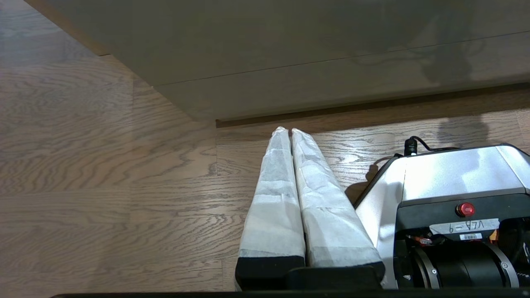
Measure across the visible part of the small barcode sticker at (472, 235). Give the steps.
Actual span ~ 4.2 cm
Edges: (460, 237), (481, 235)
Span in the image = sqrt((481 - 460)**2 + (237 - 235)**2) = 21 px
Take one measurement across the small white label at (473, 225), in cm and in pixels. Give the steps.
Actual span ~ 13.4 cm
Edges: (430, 230), (499, 223)
Span in the image = sqrt((499 - 430)**2 + (230 - 223)**2) = 69 px
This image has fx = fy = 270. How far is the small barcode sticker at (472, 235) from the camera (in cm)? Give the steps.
Depth = focal length * actual span / span in the image = 270 * 4.2 / 21 = 54.0 cm
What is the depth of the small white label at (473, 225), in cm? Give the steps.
Depth = focal length * actual span / span in the image = 270 * 13.4 / 69 = 52.4 cm
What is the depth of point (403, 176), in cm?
58.1
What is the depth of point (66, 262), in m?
0.90
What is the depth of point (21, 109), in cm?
104.2
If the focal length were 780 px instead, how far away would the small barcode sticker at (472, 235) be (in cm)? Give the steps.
Depth = focal length * actual span / span in the image = 780 * 4.2 / 21 = 156.0 cm
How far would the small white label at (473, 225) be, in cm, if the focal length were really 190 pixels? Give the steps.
Depth = focal length * actual span / span in the image = 190 * 13.4 / 69 = 36.9 cm
